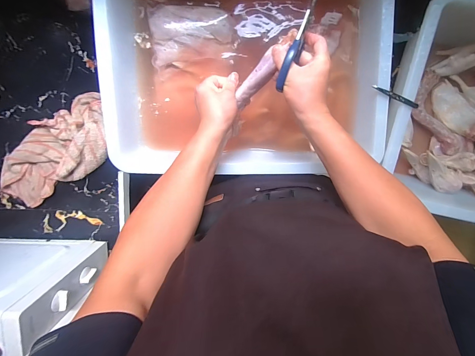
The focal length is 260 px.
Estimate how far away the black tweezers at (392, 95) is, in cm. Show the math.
Edges: (372, 86), (418, 108)
Real span across the line of sight: about 9.0 cm
Span in the image = sqrt((418 - 372)^2 + (108 - 86)^2) = 51 px
Depth = focal length * real span / span in the image = 260 * 9.0 / 51 = 45.9 cm
